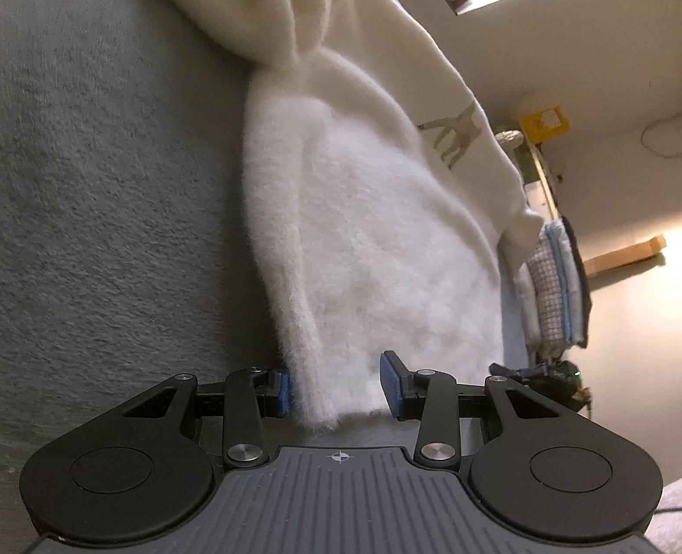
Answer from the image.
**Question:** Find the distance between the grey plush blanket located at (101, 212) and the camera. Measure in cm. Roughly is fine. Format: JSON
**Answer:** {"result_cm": 11}

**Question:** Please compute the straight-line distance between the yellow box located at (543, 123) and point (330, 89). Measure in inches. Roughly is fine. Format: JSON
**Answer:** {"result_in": 74}

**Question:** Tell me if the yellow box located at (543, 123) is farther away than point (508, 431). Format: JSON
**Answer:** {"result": true}

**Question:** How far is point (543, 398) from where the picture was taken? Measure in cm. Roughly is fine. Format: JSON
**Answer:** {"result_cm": 8}

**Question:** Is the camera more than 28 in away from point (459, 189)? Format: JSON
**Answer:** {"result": false}

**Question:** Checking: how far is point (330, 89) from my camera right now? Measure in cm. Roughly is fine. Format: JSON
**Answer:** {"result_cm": 22}

